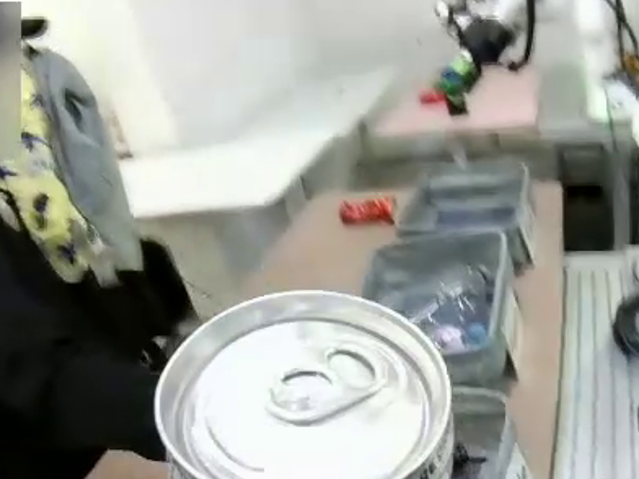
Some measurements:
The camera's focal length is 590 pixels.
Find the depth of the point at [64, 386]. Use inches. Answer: Around 23.9 in.
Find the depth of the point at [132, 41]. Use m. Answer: 2.112 m from the camera.
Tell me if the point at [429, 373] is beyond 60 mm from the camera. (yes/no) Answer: yes
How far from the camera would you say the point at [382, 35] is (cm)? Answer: Estimated at 339.9 cm.
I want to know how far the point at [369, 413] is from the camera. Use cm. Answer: Around 9.9 cm.
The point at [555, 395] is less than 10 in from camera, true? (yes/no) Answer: no
